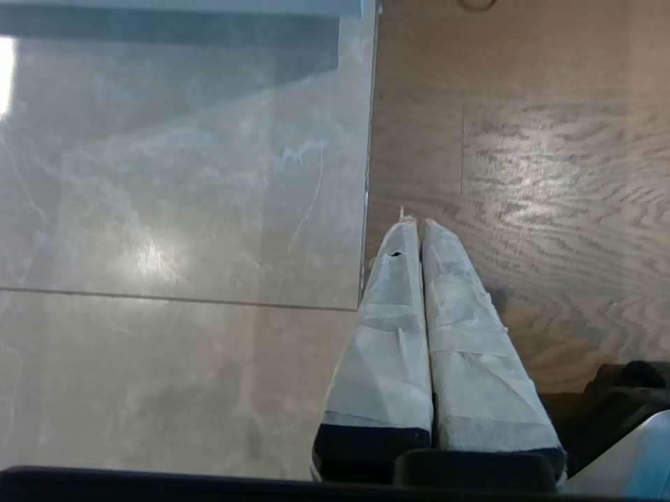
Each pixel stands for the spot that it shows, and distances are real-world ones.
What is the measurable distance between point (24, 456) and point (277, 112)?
1.916 ft

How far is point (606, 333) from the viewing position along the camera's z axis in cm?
57.7

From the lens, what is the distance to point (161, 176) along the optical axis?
0.667m

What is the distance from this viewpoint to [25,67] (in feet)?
2.316

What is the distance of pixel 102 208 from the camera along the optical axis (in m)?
0.675

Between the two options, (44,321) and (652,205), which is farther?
(44,321)

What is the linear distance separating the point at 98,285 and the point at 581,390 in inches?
27.17

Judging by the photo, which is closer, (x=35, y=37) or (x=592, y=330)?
(x=592, y=330)

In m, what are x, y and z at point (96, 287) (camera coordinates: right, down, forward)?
(-0.335, 0.053, 0.668)

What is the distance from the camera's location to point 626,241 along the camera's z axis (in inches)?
22.88

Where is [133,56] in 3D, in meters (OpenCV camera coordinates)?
(-0.290, -0.283, 0.685)

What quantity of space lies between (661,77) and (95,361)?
0.895 meters

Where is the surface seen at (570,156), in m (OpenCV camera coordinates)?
(0.332, -0.133, 0.598)

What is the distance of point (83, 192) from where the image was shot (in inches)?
26.79

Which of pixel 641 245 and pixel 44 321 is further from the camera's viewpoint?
pixel 44 321

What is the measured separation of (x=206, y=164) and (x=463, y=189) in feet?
1.204

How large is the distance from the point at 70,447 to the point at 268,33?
0.655 m

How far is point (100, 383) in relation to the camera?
66.1cm

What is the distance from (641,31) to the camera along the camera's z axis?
0.595 meters

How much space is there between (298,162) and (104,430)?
1.535 feet

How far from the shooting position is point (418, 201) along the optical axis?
0.621 m
